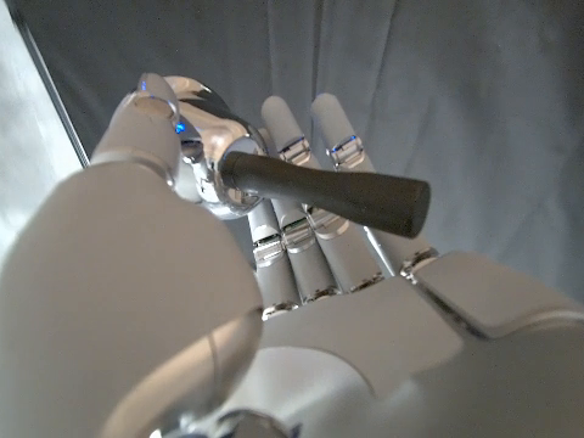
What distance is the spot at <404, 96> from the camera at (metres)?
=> 0.439
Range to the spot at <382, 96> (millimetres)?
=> 449
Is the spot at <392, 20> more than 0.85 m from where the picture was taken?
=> Nope.
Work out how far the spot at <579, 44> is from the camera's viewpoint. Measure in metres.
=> 0.353
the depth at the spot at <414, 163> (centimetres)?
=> 48.4
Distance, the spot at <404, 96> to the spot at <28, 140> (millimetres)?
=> 728
